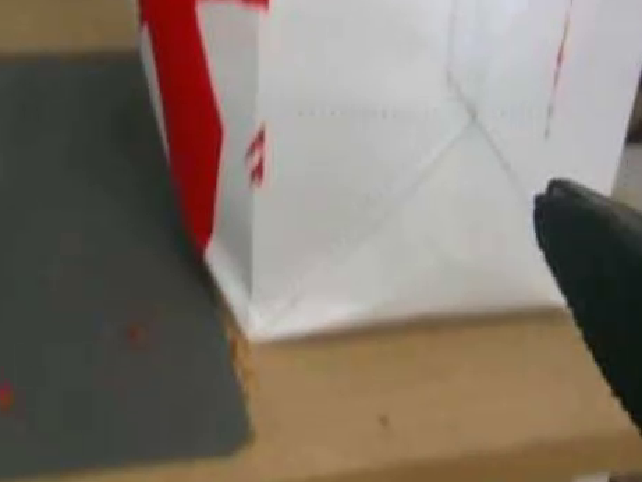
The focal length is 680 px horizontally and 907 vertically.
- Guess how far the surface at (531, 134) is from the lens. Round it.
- Roughly 35 centimetres from the viewpoint.
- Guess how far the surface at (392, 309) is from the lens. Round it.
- Roughly 37 centimetres from the viewpoint.
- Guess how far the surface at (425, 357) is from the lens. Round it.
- Roughly 37 centimetres from the viewpoint.
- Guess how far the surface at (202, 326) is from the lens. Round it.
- Roughly 35 centimetres from the viewpoint.
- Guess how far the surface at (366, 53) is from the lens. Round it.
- Roughly 31 centimetres from the viewpoint.
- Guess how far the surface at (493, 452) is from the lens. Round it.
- Roughly 33 centimetres from the viewpoint.
